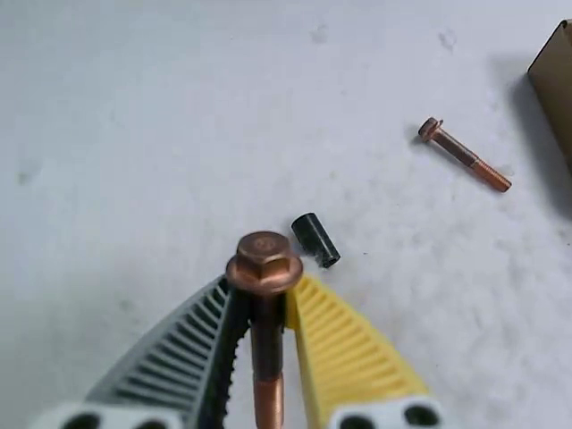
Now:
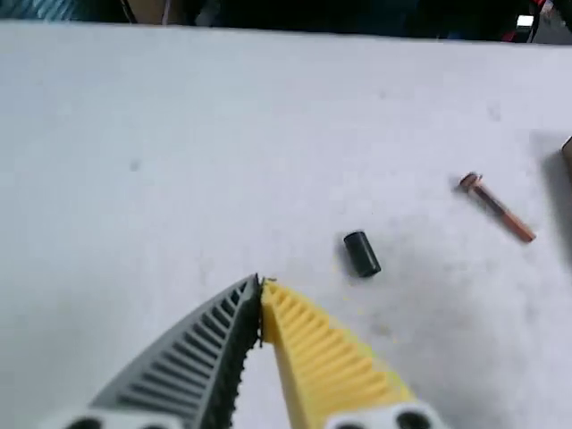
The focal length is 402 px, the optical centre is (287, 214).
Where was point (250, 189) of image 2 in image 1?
[172, 181]
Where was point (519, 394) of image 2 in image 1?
[513, 375]
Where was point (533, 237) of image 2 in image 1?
[508, 185]
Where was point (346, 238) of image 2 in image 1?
[294, 224]
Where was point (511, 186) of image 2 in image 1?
[477, 127]
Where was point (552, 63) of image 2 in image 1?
out of view
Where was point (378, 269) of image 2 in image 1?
[336, 257]
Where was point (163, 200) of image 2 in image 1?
[65, 212]
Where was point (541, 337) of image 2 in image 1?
[530, 302]
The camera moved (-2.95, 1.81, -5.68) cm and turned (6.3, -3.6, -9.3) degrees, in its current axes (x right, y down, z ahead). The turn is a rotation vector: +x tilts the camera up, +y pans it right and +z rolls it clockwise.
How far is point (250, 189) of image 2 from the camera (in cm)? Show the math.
In image 1: (172, 181)
Lens distortion: small
Without the rotation = (172, 181) rotated by (-6.3, 3.6, 9.3) degrees = (202, 210)
Shift in x = 202 - 250 = -48 px
Pixels from centre = 202 - 287 = -85 px
Depth = (focal length * move right - pixels from centre * move ahead) / shift = (402 * (-2.95) - (-85) * (-5.68)) / (-48) = (-1185.9 - 482.8) / (-48) = -1668.7 / (-48) = 34.8 cm
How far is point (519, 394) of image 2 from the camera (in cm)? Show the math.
In image 1: (513, 375)
Lens distortion: small
Without the rotation = (513, 375) rotated by (-6.3, 3.6, 9.3) degrees = (526, 477)
Shift in y = 477 - 394 = 83 px
Pixels from centre = 477 - 214 = 263 px
Depth = (focal length * move down - pixels from centre * move ahead) / shift = (402 * 1.81 - 263 * (-5.68)) / 83 = (727.62 - (-1493.84)) / 83 = 2221.46 / 83 = 26.8 cm
